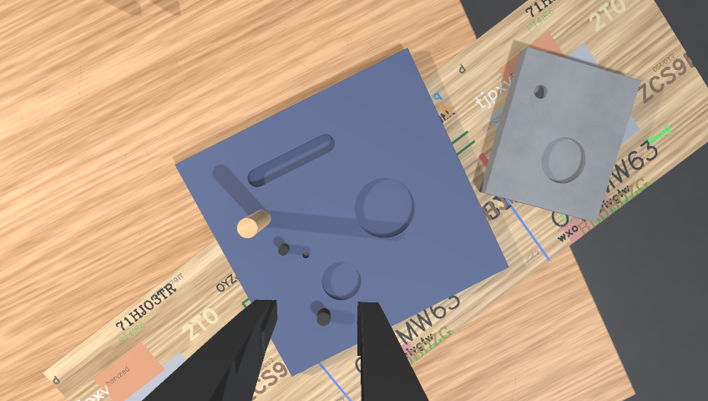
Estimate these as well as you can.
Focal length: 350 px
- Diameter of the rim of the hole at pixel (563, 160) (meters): 0.04 m
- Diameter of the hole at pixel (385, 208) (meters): 0.05 m
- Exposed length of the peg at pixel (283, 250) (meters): 0.01 m
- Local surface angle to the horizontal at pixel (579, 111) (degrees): 0 deg
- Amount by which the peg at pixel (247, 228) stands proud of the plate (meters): 0.05 m
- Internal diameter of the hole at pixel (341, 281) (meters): 0.03 m
